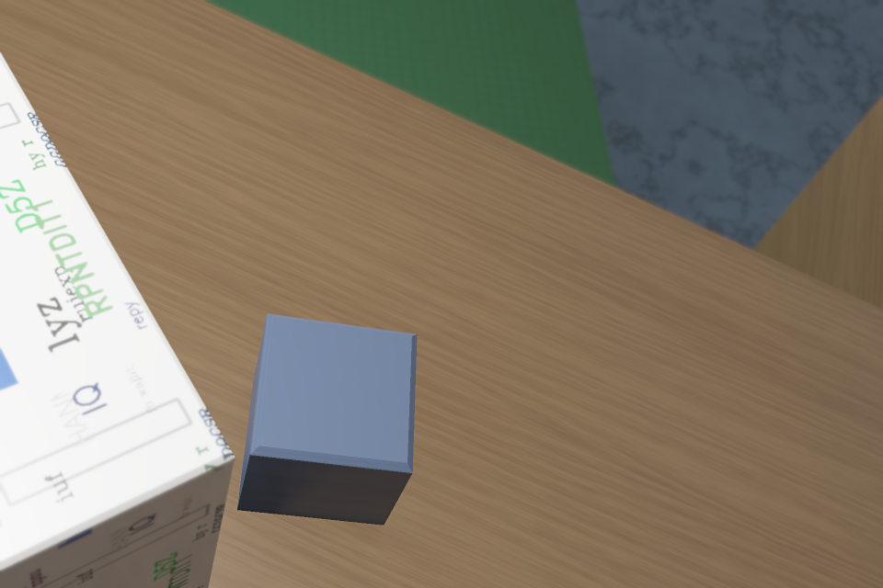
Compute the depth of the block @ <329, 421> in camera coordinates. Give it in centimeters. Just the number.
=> 20.2
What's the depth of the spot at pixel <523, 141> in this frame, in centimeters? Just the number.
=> 115.2
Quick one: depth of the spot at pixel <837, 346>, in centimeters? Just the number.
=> 28.2
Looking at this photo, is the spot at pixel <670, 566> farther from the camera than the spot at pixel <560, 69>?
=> No
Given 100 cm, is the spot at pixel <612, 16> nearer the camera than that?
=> No
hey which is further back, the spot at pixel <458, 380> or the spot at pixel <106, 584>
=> spot at pixel <458, 380>
